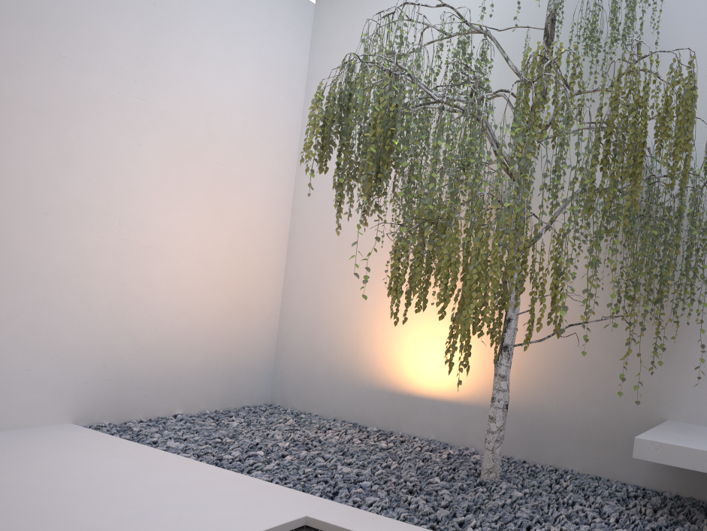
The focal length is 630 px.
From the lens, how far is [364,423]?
4.75 meters

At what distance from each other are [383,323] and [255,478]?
173 cm

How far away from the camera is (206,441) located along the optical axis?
408 cm

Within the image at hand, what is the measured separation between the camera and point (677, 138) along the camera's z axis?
2.46 metres

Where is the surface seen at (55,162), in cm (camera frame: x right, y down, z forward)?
(-161, -56, 418)

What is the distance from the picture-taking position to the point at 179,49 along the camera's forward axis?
4684 mm

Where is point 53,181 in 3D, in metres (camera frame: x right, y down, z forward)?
(-1.63, -0.45, 4.18)

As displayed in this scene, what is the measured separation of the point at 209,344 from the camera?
496cm

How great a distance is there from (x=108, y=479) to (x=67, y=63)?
2372 millimetres

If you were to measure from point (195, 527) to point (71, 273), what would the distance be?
7.09 ft

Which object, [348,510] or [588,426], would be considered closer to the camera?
[348,510]

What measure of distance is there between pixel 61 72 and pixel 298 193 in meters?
1.76

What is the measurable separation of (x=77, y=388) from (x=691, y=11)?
14.0 ft

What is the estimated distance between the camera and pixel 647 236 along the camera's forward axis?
2748mm

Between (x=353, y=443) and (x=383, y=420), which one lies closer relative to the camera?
(x=353, y=443)

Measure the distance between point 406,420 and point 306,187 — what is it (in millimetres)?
2052

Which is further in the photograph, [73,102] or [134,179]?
[134,179]

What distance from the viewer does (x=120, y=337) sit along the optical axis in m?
4.49

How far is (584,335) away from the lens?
3.35m

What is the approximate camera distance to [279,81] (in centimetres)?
530

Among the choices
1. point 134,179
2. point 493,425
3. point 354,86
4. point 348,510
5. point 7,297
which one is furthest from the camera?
point 134,179

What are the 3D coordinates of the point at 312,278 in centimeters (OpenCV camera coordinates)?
(-31, 11, 523)

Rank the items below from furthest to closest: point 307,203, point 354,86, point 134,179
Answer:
point 307,203
point 134,179
point 354,86
